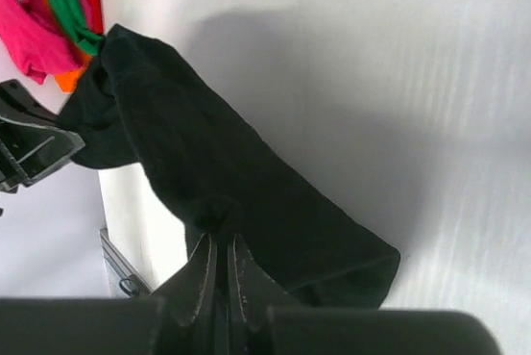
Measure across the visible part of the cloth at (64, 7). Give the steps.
Actual span ~ 4.1 cm
Edge pixels: (54, 13), (78, 0)
Span in pixels = sqrt((78 - 54)**2 + (13 - 0)**2) = 27 px
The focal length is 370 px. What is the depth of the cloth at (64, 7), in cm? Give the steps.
Distance = focal length * actual span / span in pixels = 370 * 4.1 / 27 = 56.2 cm
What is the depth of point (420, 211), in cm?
21.8
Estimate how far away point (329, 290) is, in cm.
24.5
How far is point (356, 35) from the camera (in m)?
0.229
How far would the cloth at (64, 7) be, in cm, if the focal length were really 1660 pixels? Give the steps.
Distance = focal length * actual span / span in pixels = 1660 * 4.1 / 27 = 252.1 cm
